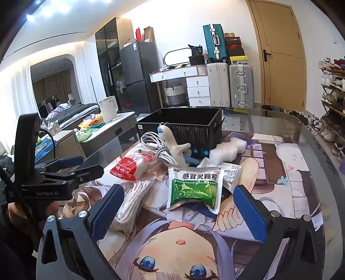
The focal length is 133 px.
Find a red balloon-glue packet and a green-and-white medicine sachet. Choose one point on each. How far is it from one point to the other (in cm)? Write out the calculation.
Red balloon-glue packet: pixel (125, 168), depth ~ 21.3 cm
Green-and-white medicine sachet: pixel (194, 187), depth ~ 17.3 cm
Gap across the image ~ 11.4 cm
Depth gap = 21.3 - 17.3 = 4.0 cm
Straight-line distance = sqrt(gap across the image**2 + depth gap**2) = sqrt(11.4**2 + 4.0**2) = 12.1 cm
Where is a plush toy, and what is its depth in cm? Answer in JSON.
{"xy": [172, 142], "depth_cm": 23.6}
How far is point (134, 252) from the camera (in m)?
0.117
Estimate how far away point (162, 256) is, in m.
0.113
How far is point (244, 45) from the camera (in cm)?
147.0
